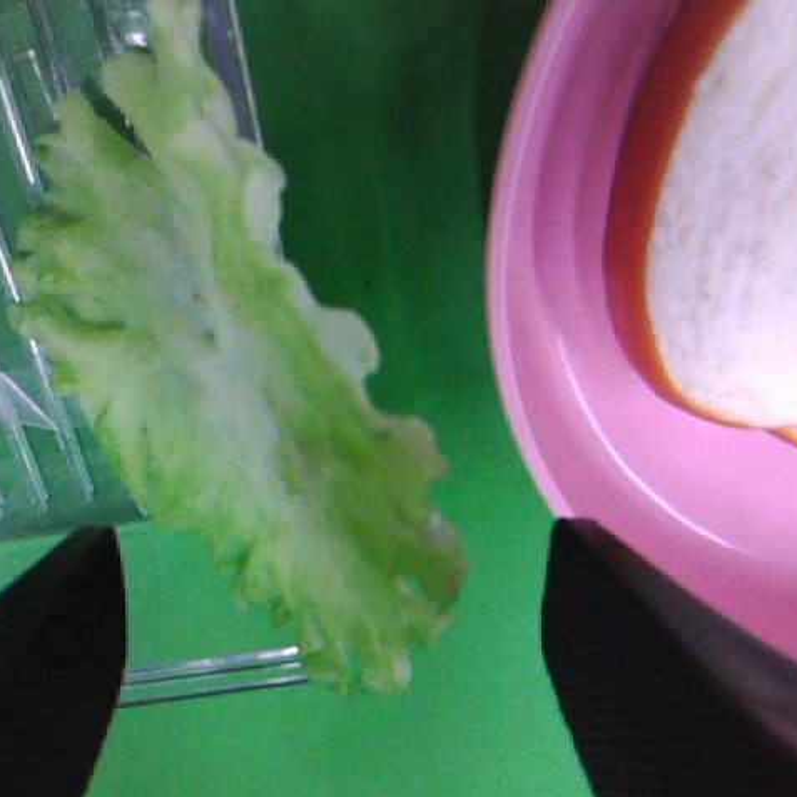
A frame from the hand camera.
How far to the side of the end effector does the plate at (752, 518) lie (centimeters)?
Right by 10 centimeters
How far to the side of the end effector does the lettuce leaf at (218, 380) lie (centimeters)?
Left by 2 centimeters
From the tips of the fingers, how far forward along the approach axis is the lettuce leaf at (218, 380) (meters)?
0.04 meters
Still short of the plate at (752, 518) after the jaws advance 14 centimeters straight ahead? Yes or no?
No
